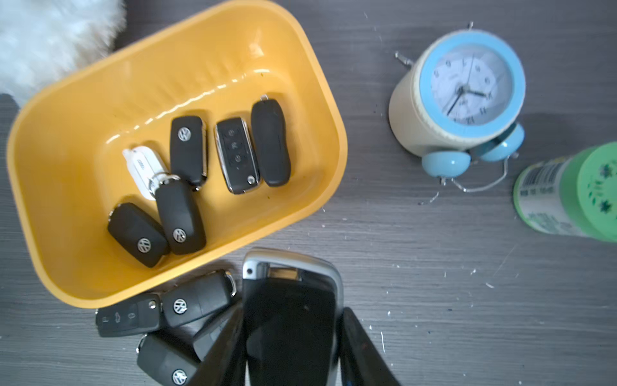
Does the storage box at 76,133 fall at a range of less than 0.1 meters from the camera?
No
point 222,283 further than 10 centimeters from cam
Yes
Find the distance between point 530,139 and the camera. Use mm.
203 millimeters
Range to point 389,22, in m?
0.221 meters
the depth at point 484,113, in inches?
6.2 inches
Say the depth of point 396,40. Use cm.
21.9 centimeters
